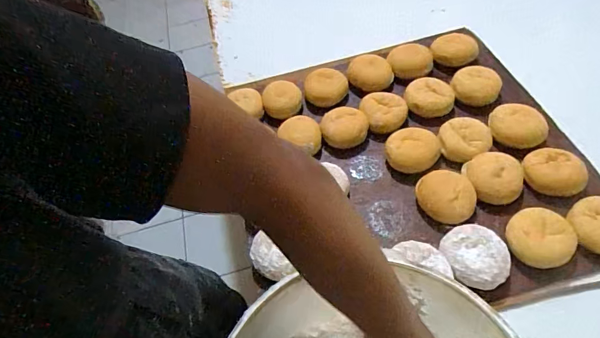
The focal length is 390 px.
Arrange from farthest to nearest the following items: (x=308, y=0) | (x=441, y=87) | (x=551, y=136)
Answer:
(x=308, y=0) → (x=441, y=87) → (x=551, y=136)

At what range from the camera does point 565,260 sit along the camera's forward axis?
534 mm

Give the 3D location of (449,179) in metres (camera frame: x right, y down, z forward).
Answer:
(0.232, 0.016, 0.606)

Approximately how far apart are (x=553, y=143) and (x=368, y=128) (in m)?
0.31

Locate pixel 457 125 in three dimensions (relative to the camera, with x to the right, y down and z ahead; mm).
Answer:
(273, -76, 677)

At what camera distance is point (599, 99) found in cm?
97.6

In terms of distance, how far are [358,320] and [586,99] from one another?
101.4 centimetres

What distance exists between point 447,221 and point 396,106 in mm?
239

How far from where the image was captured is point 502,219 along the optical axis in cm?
59.4

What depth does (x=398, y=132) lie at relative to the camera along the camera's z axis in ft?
2.22

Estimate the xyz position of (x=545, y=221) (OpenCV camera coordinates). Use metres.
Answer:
(0.347, 0.074, 0.552)

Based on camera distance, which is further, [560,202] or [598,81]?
[598,81]

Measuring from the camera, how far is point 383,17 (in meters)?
1.58

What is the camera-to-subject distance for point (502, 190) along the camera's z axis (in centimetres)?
59.8

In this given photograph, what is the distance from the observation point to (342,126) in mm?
705

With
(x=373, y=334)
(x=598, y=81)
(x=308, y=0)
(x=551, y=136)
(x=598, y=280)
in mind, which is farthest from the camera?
(x=308, y=0)

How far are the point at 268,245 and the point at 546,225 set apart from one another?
0.40 metres

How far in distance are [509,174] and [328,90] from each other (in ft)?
1.16

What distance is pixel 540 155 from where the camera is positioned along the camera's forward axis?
0.63m

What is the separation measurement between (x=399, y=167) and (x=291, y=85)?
0.28 metres

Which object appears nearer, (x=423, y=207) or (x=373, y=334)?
(x=373, y=334)

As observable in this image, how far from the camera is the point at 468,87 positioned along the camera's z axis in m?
0.75

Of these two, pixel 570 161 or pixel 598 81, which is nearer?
pixel 570 161
